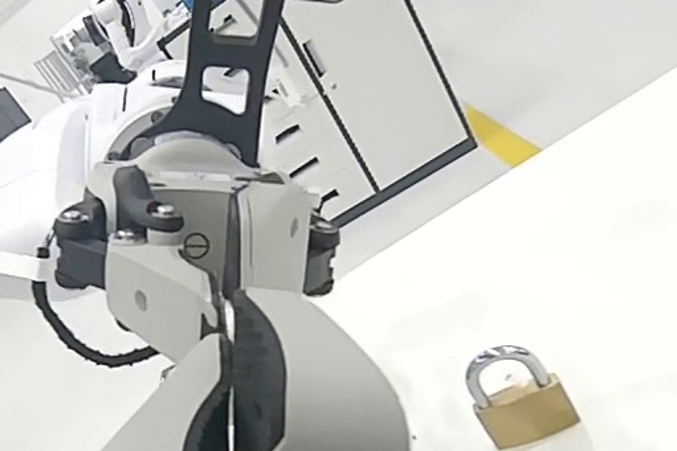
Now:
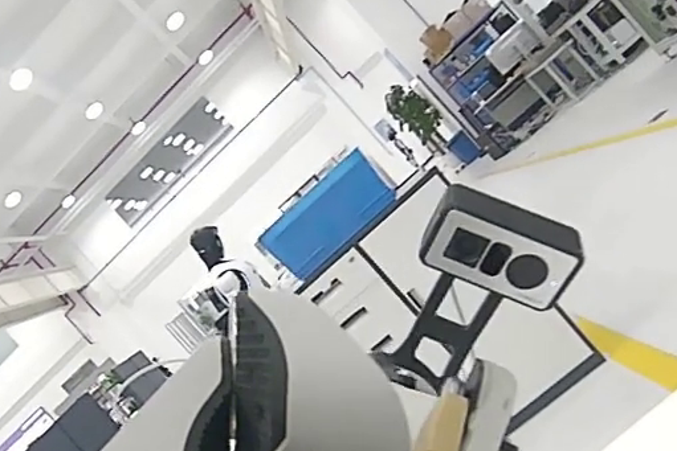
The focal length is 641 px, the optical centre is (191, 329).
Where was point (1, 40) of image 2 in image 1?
out of view
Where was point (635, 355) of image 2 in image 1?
[504, 143]
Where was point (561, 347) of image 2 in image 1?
[437, 129]
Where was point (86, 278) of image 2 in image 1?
out of view
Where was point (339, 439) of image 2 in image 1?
moved
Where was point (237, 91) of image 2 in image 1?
out of view
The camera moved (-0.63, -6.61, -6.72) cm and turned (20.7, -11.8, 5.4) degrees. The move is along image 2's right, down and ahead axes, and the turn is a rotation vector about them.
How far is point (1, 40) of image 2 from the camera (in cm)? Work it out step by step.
Match in image 1: out of view, so can't triangulate
Depth by eye: about 464.0 cm
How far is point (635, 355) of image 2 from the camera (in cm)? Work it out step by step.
Match in image 1: (504, 143)
Lens distortion: too large to triangulate
Depth by eye: about 206.7 cm
